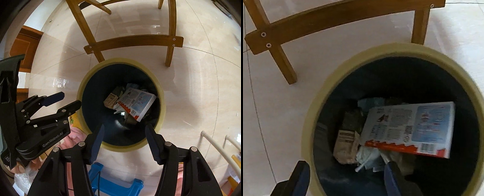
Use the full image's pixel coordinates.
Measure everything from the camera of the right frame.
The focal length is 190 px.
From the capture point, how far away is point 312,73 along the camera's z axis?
510 millimetres

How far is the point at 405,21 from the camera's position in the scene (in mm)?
548

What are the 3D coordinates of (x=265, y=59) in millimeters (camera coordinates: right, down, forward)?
(-294, -125, 509)

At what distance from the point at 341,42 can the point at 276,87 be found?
22.7 cm

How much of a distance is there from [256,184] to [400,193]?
544mm

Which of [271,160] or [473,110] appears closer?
[473,110]

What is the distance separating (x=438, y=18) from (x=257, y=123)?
64.6 centimetres

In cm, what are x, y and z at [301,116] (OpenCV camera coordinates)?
(-17.0, 4.8, 49.4)

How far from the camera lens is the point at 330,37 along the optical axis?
0.53 meters

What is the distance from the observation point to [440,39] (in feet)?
1.72

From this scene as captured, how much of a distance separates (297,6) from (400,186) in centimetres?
60.9

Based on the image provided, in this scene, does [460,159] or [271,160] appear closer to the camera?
[460,159]

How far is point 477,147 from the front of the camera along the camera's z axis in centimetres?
23.6

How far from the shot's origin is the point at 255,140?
0.47 m

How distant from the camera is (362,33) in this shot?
534 millimetres

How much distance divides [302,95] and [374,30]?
284mm

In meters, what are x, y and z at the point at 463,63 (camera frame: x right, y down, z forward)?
(0.308, -0.115, 0.517)

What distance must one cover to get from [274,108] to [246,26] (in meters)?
0.32

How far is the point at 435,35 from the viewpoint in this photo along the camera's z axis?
524 millimetres

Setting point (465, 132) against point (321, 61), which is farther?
point (321, 61)

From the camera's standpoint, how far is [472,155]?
0.24 metres
